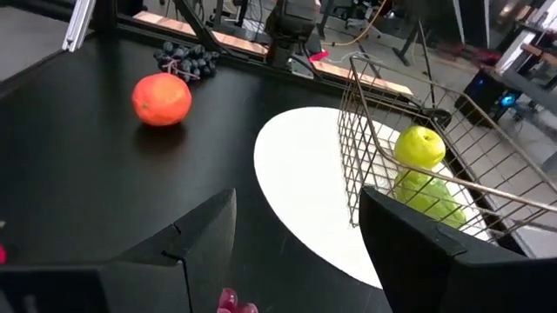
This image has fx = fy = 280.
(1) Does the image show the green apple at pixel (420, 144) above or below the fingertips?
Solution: In the image, the green apple at pixel (420, 144) is above the fingertips.
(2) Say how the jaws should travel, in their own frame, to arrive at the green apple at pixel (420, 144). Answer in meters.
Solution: It's 0.213 m right, 0.084 m down and 0.319 m forward.
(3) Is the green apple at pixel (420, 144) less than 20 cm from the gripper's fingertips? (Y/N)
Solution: N
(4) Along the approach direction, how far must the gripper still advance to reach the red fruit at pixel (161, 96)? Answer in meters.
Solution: About 0.263 m, forward only.
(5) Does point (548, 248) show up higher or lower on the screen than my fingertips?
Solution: In the camera image, point (548, 248) appears lower than the fingertips.
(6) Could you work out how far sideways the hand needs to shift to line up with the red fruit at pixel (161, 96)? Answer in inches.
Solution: About 6.2 in left, I think.
